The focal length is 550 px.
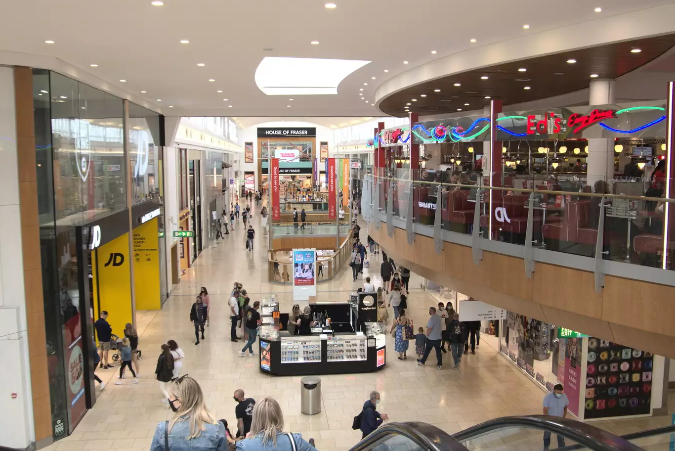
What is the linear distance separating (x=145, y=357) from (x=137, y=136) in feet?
20.2

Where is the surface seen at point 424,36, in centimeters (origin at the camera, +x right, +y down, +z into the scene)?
(138, -298, 865)

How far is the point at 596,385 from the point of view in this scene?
981cm

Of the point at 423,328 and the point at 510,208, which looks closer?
the point at 510,208

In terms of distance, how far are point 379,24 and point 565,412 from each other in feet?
23.5

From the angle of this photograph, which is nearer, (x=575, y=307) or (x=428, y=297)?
(x=575, y=307)

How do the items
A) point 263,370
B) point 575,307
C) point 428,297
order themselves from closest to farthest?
point 575,307 → point 263,370 → point 428,297

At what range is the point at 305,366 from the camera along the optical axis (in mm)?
11958

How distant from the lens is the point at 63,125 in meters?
9.78

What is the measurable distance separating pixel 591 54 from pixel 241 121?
161ft

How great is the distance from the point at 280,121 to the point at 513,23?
180 ft

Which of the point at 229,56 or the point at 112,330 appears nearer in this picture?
the point at 229,56

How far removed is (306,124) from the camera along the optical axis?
193 ft

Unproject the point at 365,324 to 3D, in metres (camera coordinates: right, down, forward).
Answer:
(0.67, 2.35, 13.18)

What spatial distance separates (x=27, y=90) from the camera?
8.62 meters

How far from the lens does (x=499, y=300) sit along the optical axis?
7.87 meters

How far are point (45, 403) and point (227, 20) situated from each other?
6634mm

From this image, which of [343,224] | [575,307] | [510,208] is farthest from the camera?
[343,224]

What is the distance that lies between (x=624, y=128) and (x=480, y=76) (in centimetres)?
330

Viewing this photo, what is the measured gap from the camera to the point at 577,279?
6.25 m

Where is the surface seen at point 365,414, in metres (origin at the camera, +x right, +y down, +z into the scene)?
(0.40, 2.67, 7.88)

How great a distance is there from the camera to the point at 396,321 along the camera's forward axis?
1321 cm

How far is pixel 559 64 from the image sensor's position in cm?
954
